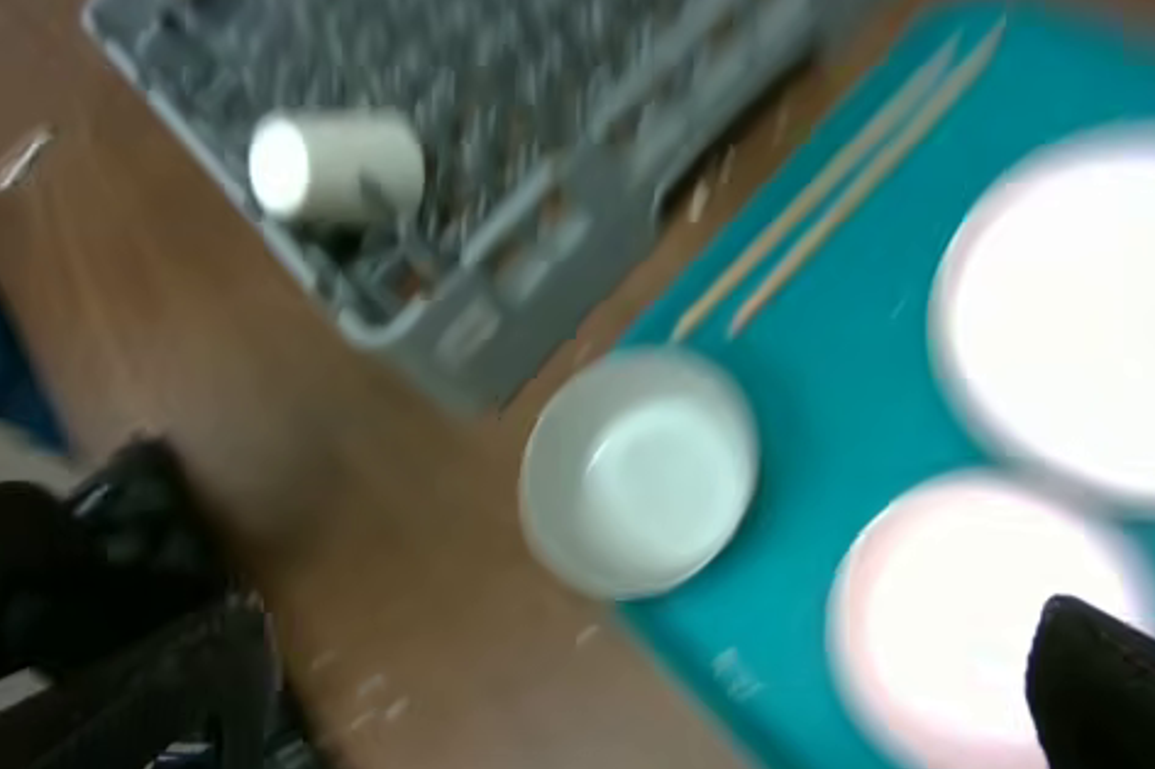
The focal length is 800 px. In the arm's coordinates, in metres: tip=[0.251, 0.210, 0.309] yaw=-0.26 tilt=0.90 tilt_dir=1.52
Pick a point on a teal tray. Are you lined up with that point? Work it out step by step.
Teal tray: pixel (831, 362)
Where the gripper would land if lowered straight down: (817, 698)
Gap right in the picture ≈ 0.021 m
Gap up in the picture ≈ 0.166 m
Picture right, in the arm's axes = (cos(yaw), sin(yaw)) = (cos(-0.26), sin(-0.26)) = (0.966, -0.257)
Picture up, in the arm's axes = (-sin(yaw), cos(yaw)) = (0.257, 0.966)
Move = gap right × picture right + gap up × picture up = 0.021 × (0.966, -0.257) + 0.166 × (0.257, 0.966) = (0.063, 0.155) m
Target = tip + move = (0.251, 0.210) + (0.063, 0.155) = (0.314, 0.365) m
Length of the move = √(0.063² + 0.155²) = 0.167 m
Lined up (within 0.02 m)? 0.167 ≥ 0.02, so no
